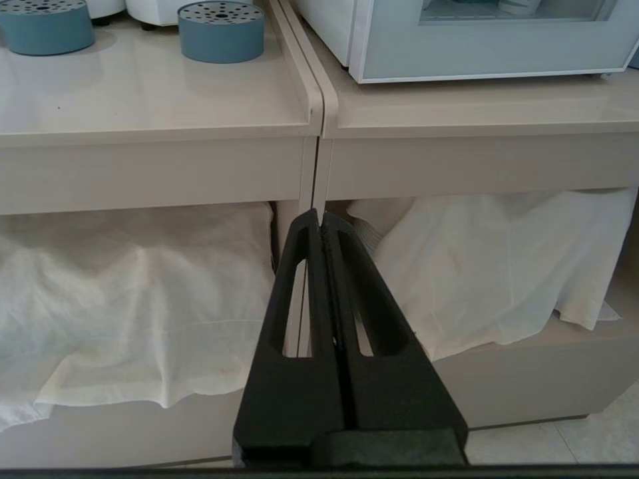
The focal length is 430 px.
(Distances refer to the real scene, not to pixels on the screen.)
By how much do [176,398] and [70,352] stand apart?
0.670 ft

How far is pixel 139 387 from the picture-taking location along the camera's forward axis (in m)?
0.729

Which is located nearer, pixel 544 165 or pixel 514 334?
pixel 544 165

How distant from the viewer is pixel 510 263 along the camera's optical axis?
813mm

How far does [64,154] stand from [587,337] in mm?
995

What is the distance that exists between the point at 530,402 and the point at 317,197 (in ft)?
2.848

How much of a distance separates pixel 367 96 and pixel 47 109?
36.2cm

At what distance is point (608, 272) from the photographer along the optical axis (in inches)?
33.46

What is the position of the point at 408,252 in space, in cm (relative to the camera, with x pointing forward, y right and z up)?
(75.9, 15.1, -2.2)

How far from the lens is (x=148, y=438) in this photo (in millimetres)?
877

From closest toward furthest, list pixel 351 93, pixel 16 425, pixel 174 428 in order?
pixel 351 93, pixel 16 425, pixel 174 428

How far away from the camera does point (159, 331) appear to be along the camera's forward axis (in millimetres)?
715

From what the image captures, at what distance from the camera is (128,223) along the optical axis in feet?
2.320

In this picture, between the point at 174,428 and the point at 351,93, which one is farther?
the point at 174,428

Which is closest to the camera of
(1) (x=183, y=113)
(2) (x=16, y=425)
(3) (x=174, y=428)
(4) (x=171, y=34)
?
(1) (x=183, y=113)

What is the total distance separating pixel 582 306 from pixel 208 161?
805 mm

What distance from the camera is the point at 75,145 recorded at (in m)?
0.424

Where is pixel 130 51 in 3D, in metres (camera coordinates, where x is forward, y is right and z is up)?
(0.588, -0.266, 0.264)

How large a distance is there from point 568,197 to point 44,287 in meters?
0.873

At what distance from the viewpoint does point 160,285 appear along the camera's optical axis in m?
0.695

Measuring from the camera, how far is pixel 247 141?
46.2 centimetres

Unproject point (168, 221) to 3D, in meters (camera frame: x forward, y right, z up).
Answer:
(0.720, -0.257, 0.030)
